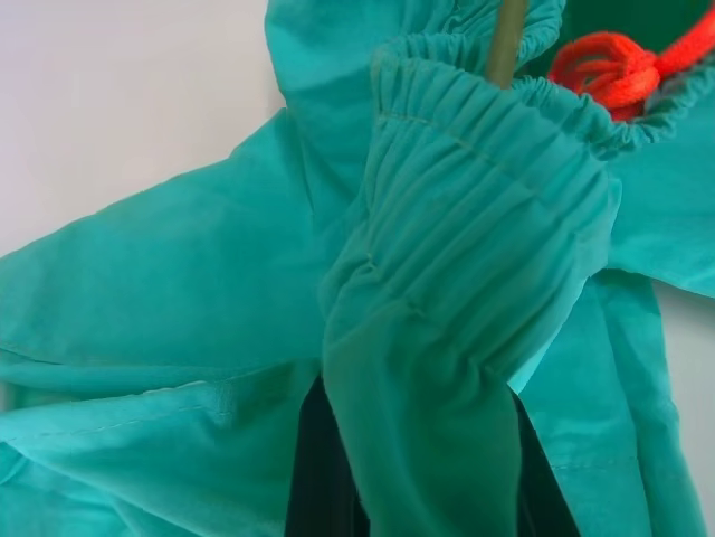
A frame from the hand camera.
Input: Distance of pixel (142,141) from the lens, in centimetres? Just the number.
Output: 20.1
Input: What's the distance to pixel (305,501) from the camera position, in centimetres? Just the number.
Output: 5.7
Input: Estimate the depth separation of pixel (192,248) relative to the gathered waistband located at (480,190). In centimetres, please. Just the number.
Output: 8.1
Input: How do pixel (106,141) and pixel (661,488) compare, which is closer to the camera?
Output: pixel (661,488)
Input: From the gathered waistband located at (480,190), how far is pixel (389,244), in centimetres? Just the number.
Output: 1.6
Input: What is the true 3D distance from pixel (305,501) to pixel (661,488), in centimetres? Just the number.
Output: 11.3
